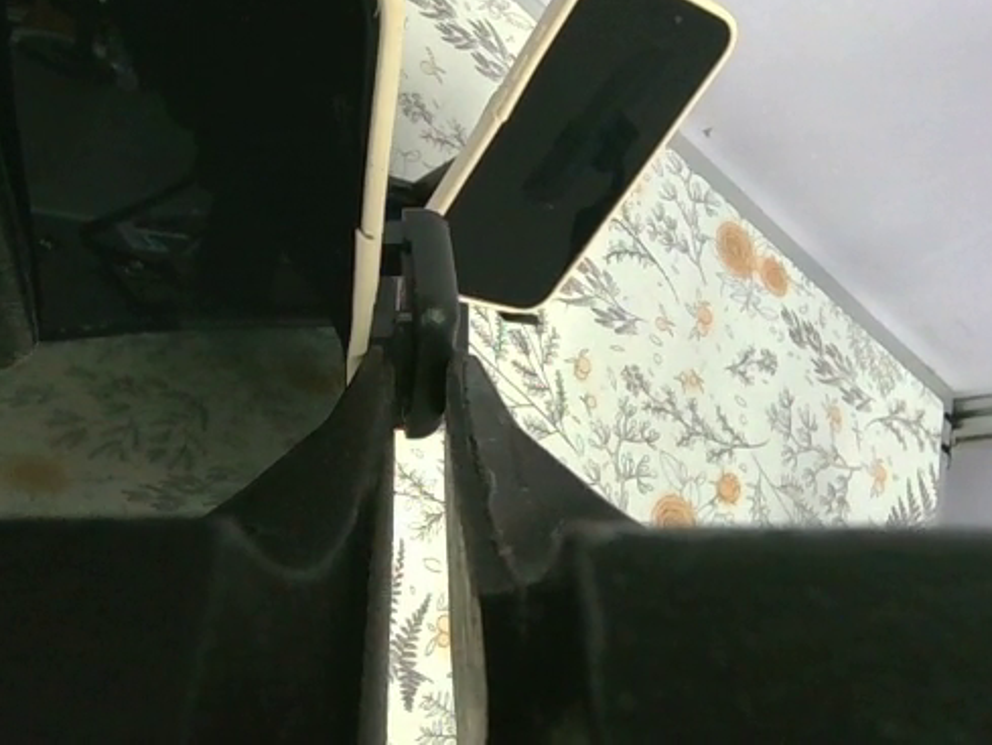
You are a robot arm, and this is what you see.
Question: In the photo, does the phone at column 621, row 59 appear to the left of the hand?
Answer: no

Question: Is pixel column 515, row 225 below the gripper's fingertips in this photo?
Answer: No.

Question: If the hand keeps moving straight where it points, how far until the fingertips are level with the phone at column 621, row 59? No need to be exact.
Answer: Around 18cm to go.

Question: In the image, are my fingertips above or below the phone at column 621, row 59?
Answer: The fingertips appear below the phone at column 621, row 59 in the image.

